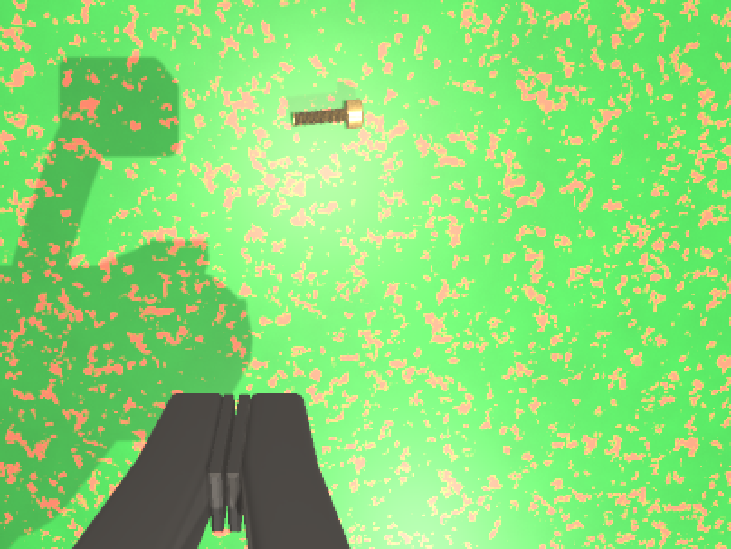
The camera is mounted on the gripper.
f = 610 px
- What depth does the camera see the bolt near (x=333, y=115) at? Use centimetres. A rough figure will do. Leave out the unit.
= 33
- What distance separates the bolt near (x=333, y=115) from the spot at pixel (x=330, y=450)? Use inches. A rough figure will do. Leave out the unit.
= 8
